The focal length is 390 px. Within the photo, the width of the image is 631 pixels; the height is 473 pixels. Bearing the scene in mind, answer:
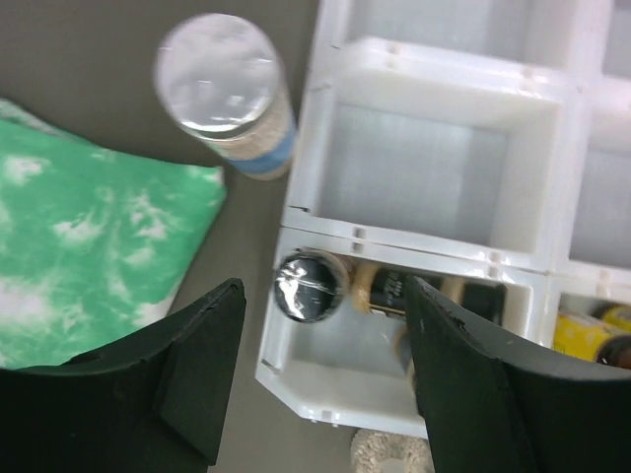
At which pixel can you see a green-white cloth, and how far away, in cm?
(89, 246), 30.2 cm

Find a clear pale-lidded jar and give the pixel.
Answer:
(222, 89)

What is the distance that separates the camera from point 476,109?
0.281 metres

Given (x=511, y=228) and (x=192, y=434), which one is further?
(x=511, y=228)

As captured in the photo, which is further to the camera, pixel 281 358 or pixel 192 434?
pixel 281 358

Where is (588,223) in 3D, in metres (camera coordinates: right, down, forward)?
(0.227, -0.012, 0.323)

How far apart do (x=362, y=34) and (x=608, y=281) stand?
262 mm

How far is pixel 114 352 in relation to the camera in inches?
3.09

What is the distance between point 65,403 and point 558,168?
0.286 meters

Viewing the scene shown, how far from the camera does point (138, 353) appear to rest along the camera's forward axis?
3.05 inches

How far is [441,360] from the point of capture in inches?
4.00

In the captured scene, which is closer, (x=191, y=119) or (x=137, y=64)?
(x=191, y=119)

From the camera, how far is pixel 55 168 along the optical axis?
296mm

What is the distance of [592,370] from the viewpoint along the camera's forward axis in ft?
0.207

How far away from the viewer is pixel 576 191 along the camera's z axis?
0.248 meters

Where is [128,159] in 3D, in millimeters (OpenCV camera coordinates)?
(-143, -58, 286)

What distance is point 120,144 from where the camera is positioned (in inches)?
12.93

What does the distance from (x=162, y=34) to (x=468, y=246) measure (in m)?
0.305

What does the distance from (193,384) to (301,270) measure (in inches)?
4.96
